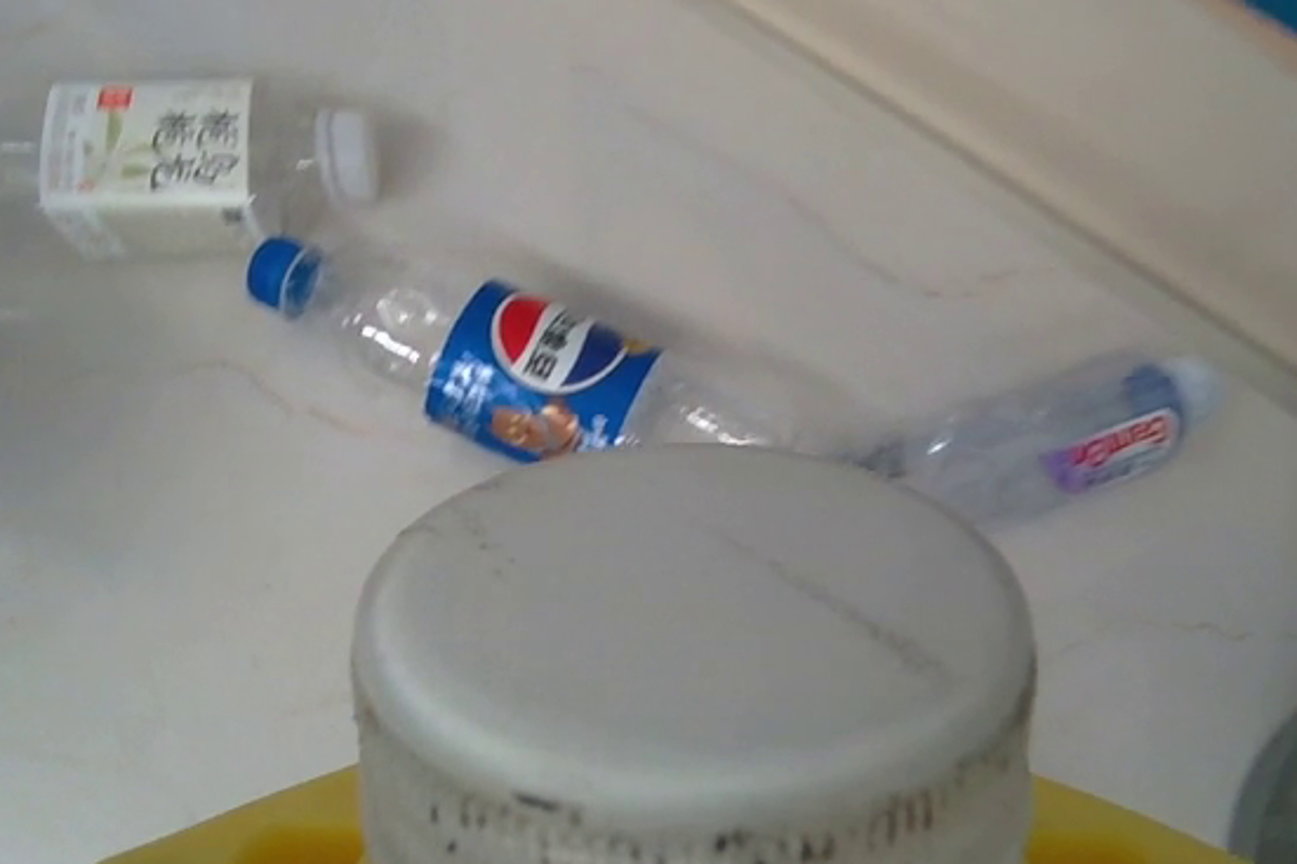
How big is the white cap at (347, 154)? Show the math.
Real size: about 4.0 cm
Edges: (347, 111), (347, 205)
Apparent size = 205 - 111 = 94 px
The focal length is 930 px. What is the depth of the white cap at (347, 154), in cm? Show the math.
Depth = focal length * real size / apparent size = 930 * 4.0 / 94 = 39.6 cm
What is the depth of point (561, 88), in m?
0.46
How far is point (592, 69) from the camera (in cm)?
46.6
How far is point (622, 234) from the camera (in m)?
0.43
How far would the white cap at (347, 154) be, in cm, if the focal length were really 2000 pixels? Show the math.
Depth = focal length * real size / apparent size = 2000 * 4.0 / 94 = 85.1 cm
